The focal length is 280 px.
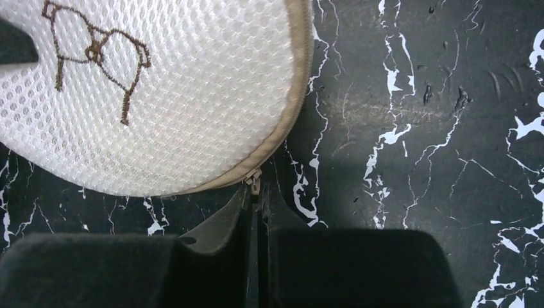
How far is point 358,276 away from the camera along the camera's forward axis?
32mm

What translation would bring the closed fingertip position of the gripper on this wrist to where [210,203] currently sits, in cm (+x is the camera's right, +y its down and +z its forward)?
(-4.2, 2.1, 7.7)

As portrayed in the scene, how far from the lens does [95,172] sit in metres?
0.136

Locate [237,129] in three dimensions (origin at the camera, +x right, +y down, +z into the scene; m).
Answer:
(-0.015, -0.012, 0.118)

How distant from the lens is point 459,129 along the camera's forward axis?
0.605 feet

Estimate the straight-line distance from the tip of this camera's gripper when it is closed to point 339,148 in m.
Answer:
0.081

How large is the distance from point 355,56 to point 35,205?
1.055 feet

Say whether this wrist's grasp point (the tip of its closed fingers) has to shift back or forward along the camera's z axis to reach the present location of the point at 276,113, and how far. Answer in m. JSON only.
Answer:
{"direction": "back", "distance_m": 0.036}

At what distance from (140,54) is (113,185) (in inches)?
2.62

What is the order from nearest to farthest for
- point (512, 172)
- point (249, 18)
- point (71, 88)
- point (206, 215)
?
1. point (249, 18)
2. point (71, 88)
3. point (512, 172)
4. point (206, 215)

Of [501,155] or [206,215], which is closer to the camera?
[501,155]

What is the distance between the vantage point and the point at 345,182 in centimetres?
20.2

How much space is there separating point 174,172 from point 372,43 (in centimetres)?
16.0

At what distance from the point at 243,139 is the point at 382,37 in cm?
14.0

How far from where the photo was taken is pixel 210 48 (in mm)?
108

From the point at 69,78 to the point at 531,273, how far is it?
28.5 cm

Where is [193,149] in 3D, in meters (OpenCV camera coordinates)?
(-0.035, -0.003, 0.124)

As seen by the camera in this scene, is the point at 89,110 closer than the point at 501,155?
Yes

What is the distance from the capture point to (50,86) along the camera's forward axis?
0.127 m

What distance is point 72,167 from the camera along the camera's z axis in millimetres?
139

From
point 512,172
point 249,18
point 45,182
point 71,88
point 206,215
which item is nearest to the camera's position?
point 249,18

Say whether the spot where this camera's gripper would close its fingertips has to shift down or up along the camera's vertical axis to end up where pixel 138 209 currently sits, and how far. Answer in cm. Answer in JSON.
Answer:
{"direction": "down", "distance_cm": 2.9}

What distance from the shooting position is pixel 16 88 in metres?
0.132

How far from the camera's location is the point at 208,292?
0.176 ft

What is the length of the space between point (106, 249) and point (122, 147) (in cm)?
10.9

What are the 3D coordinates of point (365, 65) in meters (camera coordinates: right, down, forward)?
(0.066, -0.065, 0.197)

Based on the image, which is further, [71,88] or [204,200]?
[204,200]
